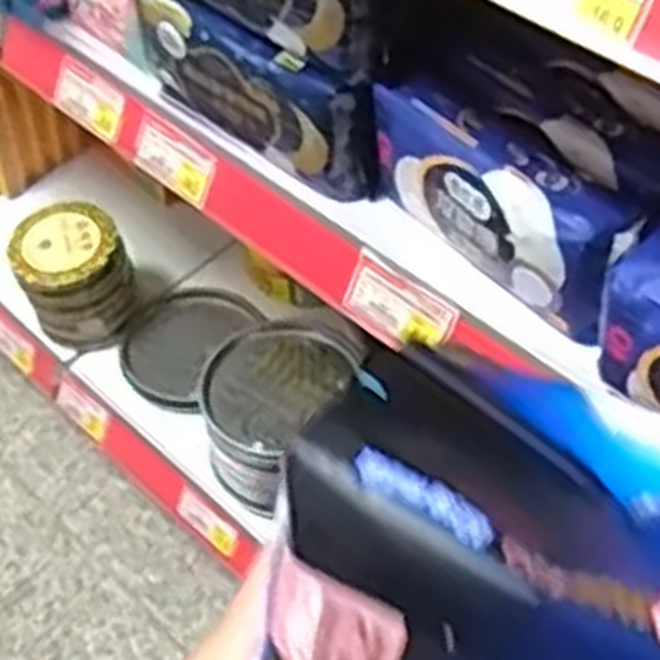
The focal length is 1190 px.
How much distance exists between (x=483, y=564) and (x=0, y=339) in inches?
43.12

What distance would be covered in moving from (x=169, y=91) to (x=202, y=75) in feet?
0.176

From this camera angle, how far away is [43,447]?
1230 mm

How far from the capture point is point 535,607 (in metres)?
0.166

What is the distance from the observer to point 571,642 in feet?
0.540

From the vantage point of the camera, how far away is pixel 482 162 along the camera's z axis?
63.3 centimetres

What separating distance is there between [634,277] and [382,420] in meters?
0.413

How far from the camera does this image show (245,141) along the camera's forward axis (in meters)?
0.749

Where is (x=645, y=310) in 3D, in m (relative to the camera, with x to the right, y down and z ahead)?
(0.150, -0.010, 0.575)

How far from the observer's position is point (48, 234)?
110.6 cm

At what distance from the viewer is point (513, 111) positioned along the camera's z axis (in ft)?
2.150

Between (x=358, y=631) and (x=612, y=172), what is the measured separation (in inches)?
19.29

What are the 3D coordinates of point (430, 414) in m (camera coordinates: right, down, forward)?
(0.016, 0.013, 0.196)

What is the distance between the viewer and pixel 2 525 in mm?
1178

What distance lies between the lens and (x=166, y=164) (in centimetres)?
79.6

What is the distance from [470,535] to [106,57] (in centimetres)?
71.5

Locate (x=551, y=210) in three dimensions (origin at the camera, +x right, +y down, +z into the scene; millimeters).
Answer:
(113, -61, 609)
